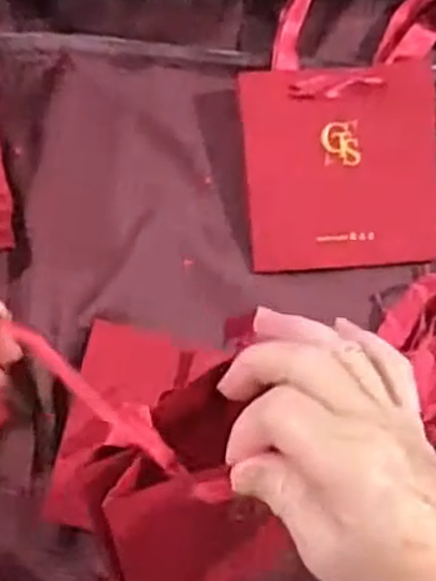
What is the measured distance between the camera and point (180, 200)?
60.7cm

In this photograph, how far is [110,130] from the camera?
2.015ft

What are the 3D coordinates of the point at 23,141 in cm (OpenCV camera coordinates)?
(-13.7, -10.1, 59.3)

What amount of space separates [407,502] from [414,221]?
0.348 metres

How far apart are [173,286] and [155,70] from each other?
162mm

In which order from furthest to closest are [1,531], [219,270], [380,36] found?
[380,36], [219,270], [1,531]

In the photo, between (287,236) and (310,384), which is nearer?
(310,384)

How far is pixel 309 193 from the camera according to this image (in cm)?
61.8

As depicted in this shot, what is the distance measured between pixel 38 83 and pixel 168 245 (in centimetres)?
14.6

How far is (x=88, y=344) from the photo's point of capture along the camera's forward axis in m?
0.556

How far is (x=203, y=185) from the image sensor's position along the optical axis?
613 millimetres

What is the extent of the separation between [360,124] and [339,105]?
2.0cm

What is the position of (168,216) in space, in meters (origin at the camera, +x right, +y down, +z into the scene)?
(-0.036, -0.050, 0.602)

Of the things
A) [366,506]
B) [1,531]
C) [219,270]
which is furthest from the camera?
[219,270]

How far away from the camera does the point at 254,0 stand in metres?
0.663

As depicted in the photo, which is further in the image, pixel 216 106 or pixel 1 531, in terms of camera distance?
pixel 216 106

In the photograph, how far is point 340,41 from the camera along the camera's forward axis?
66.2 centimetres

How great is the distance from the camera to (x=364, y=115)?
624 millimetres

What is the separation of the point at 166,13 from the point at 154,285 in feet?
0.684

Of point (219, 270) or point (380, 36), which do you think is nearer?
point (219, 270)

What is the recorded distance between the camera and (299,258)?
2.007 ft

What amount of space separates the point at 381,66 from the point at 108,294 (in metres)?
0.252

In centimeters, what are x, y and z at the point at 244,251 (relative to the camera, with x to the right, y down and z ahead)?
(1.8, -2.6, 61.1)
